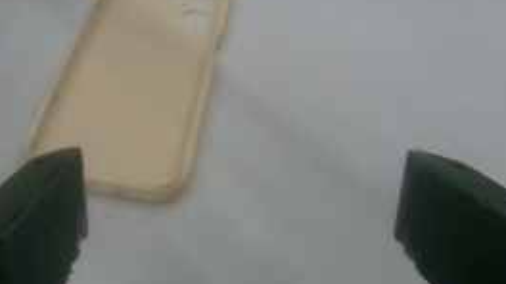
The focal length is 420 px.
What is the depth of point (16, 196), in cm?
7.6
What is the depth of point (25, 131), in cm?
21.5
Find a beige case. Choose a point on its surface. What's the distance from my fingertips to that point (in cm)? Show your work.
Where the fingertips would meet: at (237, 166), depth ≈ 11.2 cm
Beige case: at (127, 98), depth ≈ 22.8 cm
Ahead = object depth − fingertip depth = 22.8 − 11.2 = 11.6 cm
Right of the fingertips ≈ -5.1 cm
Down from the fingertips ≈ -3.0 cm
Total distance = √(ahead² + right² + down²) = √(11.6² + (-5.1)² + (-3.0)²) = 13.0 cm
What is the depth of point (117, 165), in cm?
20.5
